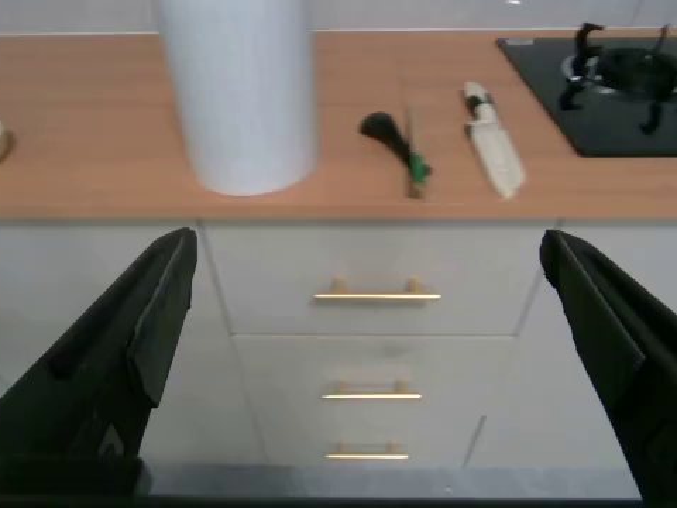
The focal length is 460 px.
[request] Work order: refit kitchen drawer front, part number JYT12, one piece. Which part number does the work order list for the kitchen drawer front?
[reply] Part number JYT12
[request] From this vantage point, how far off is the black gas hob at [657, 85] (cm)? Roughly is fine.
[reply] 62 centimeters
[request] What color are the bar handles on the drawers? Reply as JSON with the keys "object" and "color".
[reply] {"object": "drawer handles", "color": "gold"}
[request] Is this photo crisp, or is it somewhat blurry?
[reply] The photo is somewhat blurry, with soft edges on the objects.
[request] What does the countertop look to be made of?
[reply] Wood or wood-effect laminate
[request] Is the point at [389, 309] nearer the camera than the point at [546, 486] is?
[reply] Yes
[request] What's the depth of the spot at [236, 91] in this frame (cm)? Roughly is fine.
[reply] 39 centimeters
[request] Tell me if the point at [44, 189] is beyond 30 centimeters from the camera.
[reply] Yes
